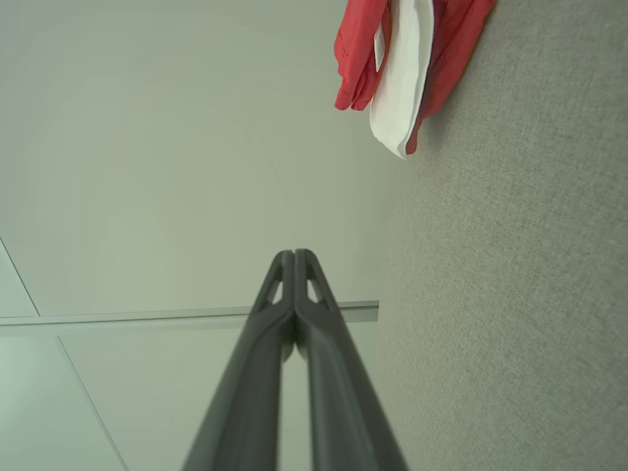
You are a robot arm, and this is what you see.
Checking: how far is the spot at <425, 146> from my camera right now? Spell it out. Twenty-nine centimetres
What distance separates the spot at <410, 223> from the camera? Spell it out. Thirty-three centimetres
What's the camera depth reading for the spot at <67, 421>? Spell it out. Ninety-eight centimetres
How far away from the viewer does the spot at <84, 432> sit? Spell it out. One hundred one centimetres
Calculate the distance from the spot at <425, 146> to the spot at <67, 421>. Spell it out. One hundred twenty-nine centimetres
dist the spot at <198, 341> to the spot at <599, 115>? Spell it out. Ninety-five centimetres
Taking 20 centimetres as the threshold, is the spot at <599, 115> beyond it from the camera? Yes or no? No
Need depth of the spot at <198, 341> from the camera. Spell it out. Ninety-two centimetres
